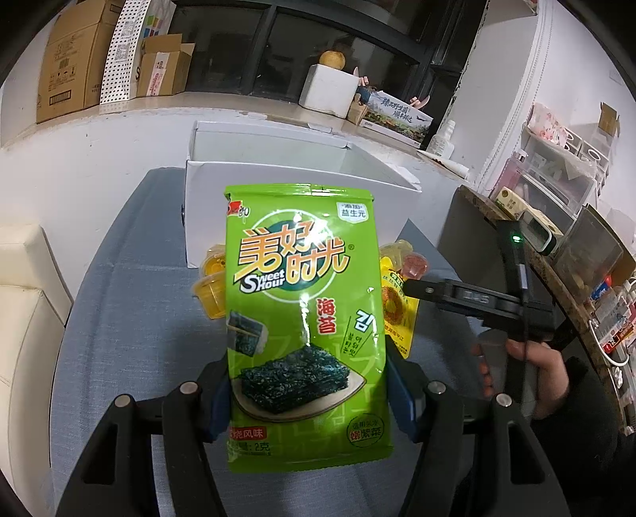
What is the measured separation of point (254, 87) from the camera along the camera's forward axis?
74.7cm

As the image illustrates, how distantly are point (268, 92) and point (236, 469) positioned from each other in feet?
3.586

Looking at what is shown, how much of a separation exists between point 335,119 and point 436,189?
1.245 feet

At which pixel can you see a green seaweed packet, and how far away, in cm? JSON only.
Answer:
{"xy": [306, 326], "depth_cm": 9.5}

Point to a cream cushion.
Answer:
[24,318]

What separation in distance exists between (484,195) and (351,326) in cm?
90.6

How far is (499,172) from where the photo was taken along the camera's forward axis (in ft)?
2.070

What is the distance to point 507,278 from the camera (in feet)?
0.593

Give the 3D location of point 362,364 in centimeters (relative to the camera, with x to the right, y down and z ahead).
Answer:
(2.0, 3.7, 9.5)

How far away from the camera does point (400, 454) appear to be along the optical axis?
0.159 meters

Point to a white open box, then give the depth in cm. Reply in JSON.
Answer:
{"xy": [302, 171], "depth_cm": 21.1}

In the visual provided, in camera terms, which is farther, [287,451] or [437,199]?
[437,199]

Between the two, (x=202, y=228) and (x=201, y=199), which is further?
(x=202, y=228)

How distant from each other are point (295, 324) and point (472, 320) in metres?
0.353

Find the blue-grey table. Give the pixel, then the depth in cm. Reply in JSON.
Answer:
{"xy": [131, 318], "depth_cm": 17.6}

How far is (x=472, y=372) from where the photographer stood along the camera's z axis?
0.812ft

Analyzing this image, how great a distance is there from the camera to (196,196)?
7.39 inches

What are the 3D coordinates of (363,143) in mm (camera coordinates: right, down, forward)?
(115, -301, 494)

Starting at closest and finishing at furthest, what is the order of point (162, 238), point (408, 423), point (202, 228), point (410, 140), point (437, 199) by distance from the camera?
1. point (408, 423)
2. point (202, 228)
3. point (162, 238)
4. point (437, 199)
5. point (410, 140)

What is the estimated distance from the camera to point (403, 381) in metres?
0.080

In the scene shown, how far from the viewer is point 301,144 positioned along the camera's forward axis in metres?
0.386
